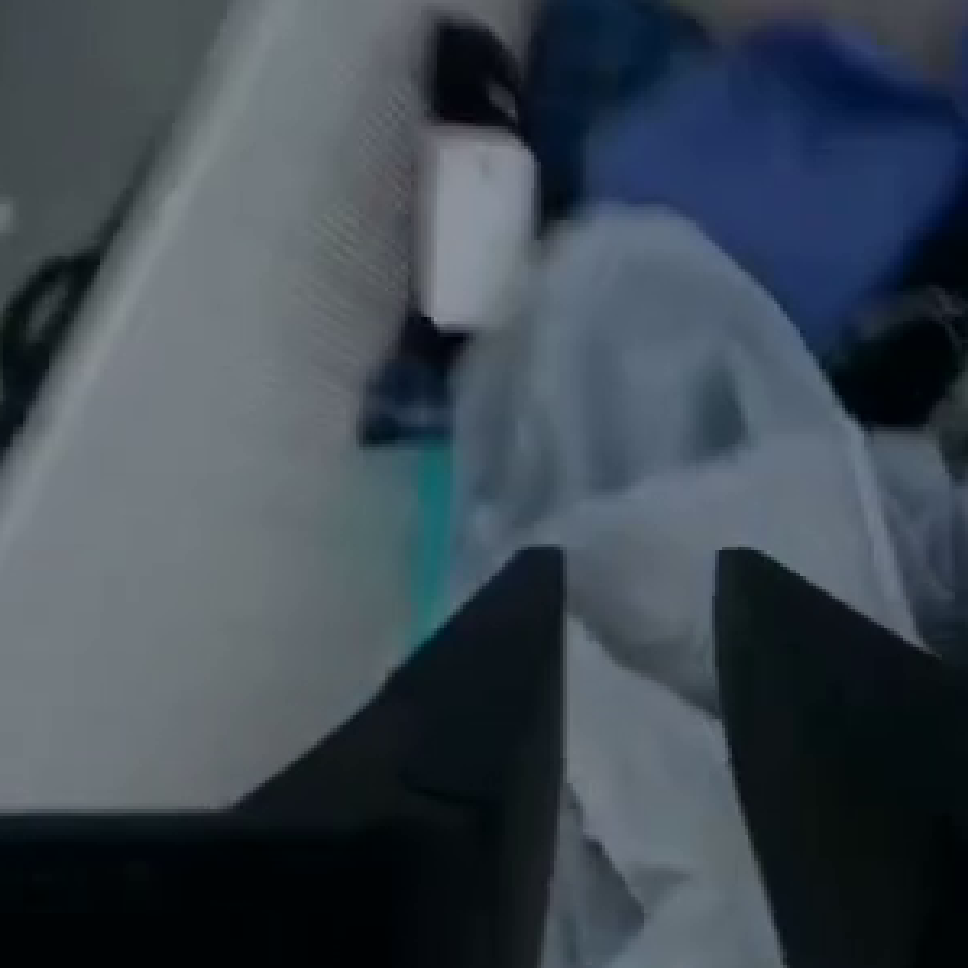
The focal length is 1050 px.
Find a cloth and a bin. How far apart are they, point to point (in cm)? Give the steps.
Cloth: pixel (794, 144), depth ≈ 27.3 cm
Bin: pixel (169, 607), depth ≈ 33.3 cm
Gap across the image ≈ 22.7 cm
Depth gap = 33.3 − 27.3 = 6.0 cm
Total distance = √(gap across the image² + depth gap²) = √(22.7² + 6.0²) = 23.5 cm
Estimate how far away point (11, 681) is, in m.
0.295
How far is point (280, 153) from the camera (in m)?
0.300
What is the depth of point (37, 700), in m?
0.304
